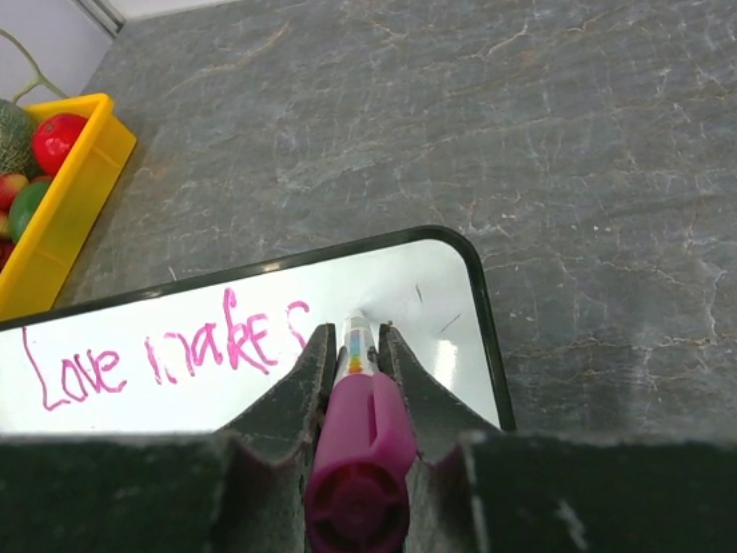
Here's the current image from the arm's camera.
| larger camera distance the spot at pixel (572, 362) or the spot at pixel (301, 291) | the spot at pixel (572, 362) |
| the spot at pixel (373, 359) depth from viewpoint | 124 millimetres |
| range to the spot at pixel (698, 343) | 278 millimetres |
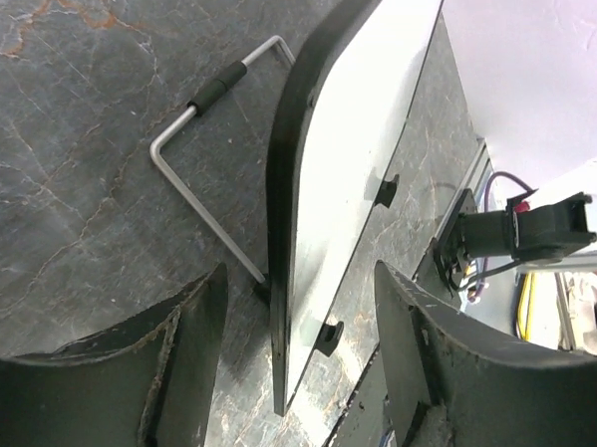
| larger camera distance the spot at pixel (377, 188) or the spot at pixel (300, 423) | the spot at pixel (377, 188) |
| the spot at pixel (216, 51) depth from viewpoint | 245 millimetres |
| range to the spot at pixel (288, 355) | 142 millimetres |
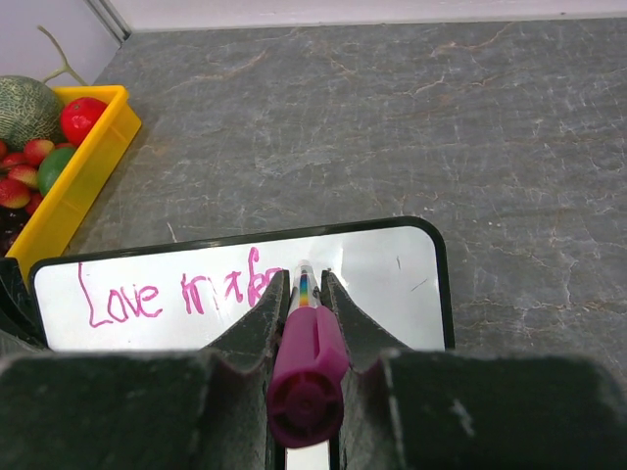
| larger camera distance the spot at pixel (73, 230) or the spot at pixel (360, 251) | the spot at pixel (73, 230) |
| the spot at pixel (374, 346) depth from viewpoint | 80 millimetres |
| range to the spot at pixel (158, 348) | 268 millimetres |
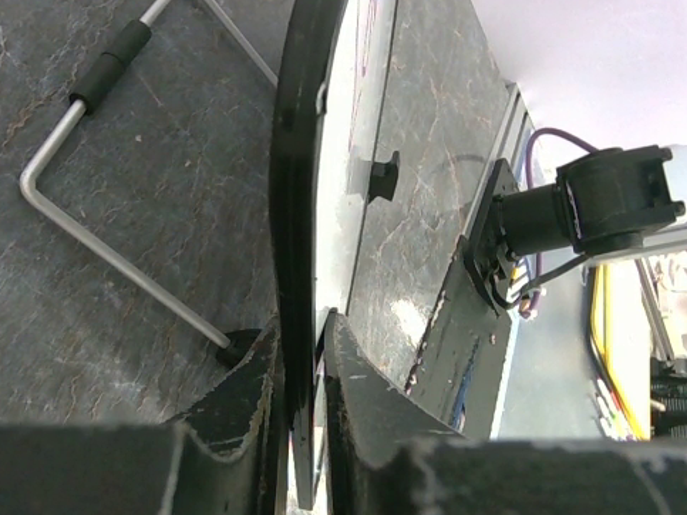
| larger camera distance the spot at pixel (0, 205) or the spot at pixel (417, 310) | the spot at pixel (417, 310) |
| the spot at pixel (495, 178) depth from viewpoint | 593 millimetres |
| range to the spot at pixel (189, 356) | 226 millimetres |
